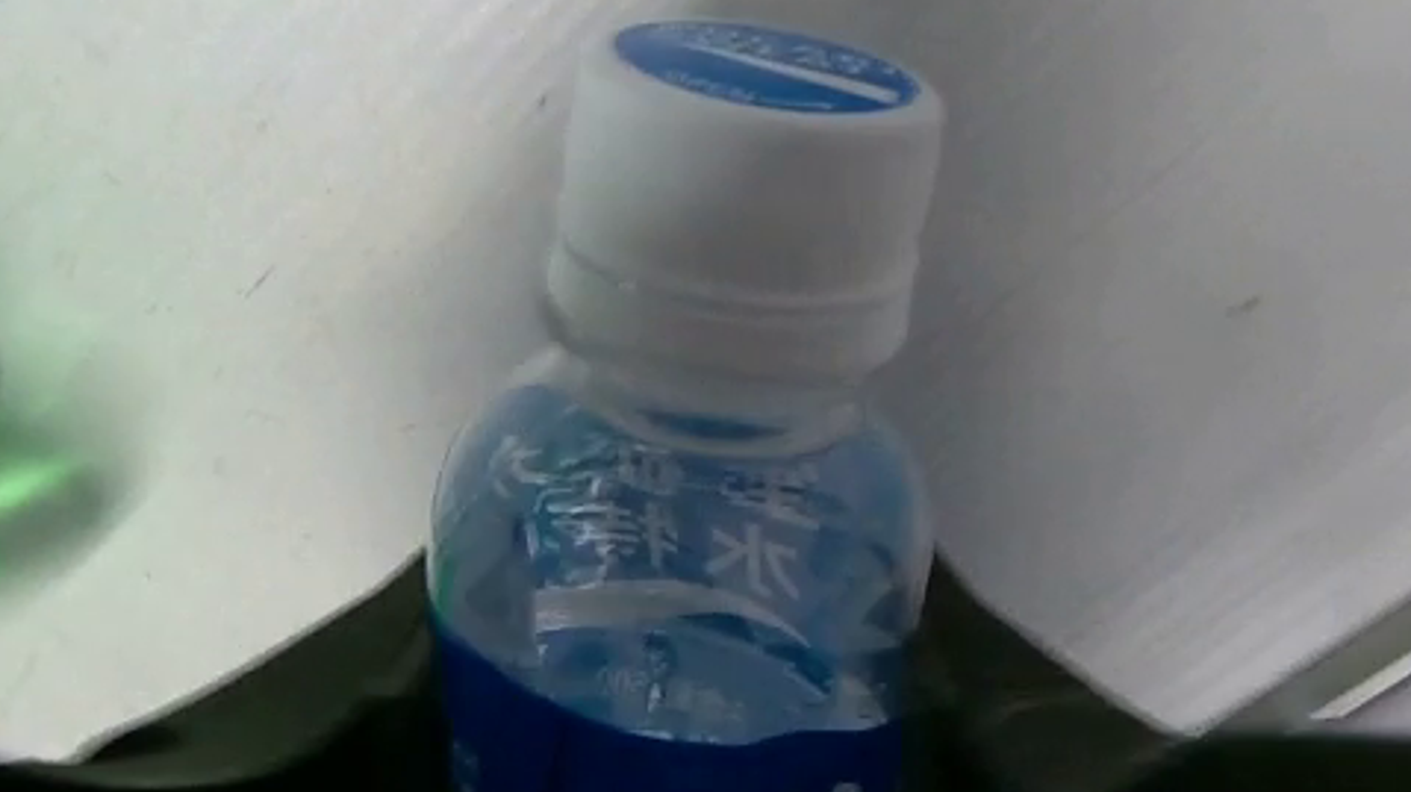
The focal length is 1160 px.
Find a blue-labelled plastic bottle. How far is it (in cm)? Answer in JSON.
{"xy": [705, 563], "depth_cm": 9.6}
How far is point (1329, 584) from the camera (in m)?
0.182
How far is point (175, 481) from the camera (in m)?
0.158
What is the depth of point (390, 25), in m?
0.128
